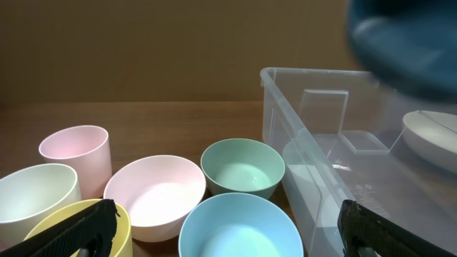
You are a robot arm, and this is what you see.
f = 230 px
the move, not forward, that aims the claw at the blue bowl at pixel (237, 225)?
=> Right 10mm / down 155mm
How far away is the green bowl at pixel (243, 168) from the hand's fingertips?
=> Approx. 289mm
Tell me the along-axis distance from the gripper's tips to the blue bowl at pixel (237, 225).
=> Approx. 128mm
